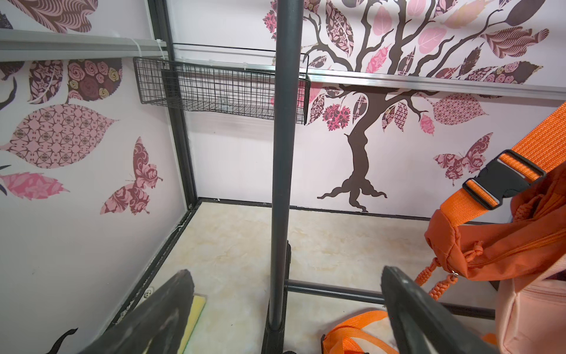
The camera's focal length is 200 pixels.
Q: So is the dark orange bag seen at (498, 251) left of the fingers, or right of them?
(A) right
(B) left
A: (A)
Q: how far do the fingers have to go forward to get to the dark orange bag seen at (498, 251)
(A) 0.300 meters
(B) 0.499 meters
(C) 0.109 meters
(D) 0.181 meters
A: (C)
